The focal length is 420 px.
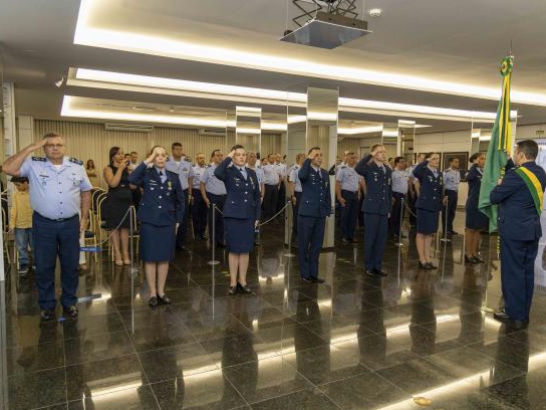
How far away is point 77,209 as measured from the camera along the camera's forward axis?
3.97 m

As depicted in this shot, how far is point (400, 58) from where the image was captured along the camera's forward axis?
6.58 meters

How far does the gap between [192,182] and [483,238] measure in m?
6.03

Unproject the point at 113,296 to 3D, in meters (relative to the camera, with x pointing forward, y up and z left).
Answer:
(4.68, -1.01, 1.76)

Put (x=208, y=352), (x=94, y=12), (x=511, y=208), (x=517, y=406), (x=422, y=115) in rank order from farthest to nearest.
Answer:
(x=422, y=115) → (x=94, y=12) → (x=511, y=208) → (x=208, y=352) → (x=517, y=406)

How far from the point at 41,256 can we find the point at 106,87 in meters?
5.36

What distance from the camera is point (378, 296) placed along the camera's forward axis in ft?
15.7

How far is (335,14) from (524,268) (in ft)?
9.79

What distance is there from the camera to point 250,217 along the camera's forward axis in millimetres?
4678

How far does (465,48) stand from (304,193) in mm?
3194

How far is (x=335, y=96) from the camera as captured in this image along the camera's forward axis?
7.77m

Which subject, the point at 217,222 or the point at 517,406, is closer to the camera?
the point at 517,406

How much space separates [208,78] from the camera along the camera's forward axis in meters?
7.39

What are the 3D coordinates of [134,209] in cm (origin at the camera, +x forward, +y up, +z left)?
(675, -7, 220)

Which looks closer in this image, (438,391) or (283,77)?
(438,391)

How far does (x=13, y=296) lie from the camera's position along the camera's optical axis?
465cm

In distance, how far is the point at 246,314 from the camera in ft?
13.7

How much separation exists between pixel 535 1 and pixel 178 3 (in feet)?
12.1

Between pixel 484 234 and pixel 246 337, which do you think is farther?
pixel 484 234

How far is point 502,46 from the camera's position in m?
5.79

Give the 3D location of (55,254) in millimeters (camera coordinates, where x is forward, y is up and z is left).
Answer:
(3946, -462, 2021)

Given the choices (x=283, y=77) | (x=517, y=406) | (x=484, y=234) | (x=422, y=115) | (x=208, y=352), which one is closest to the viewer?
(x=517, y=406)

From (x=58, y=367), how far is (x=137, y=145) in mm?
13407
